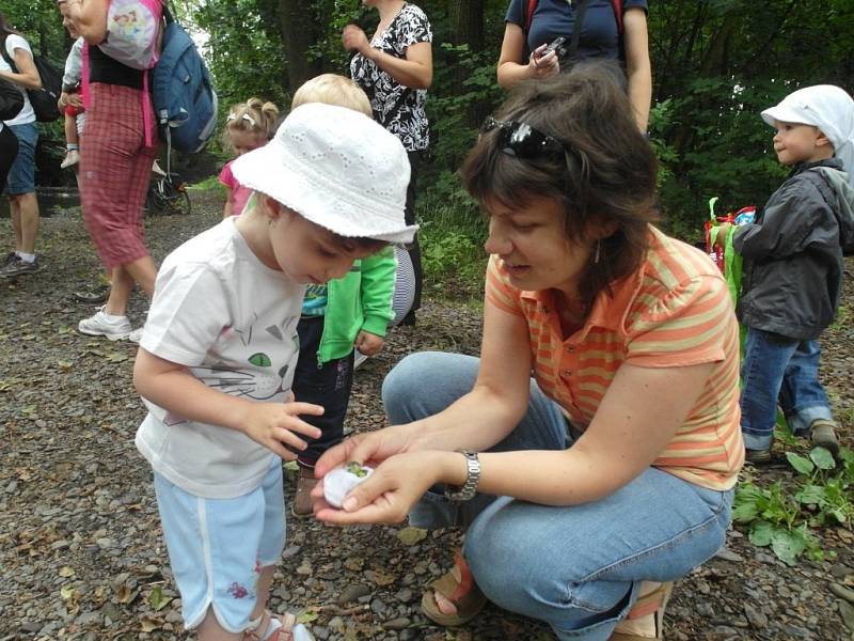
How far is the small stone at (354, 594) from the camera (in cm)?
190.6
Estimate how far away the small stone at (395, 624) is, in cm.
179.9
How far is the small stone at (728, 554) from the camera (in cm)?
205.1
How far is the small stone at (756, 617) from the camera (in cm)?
179.7
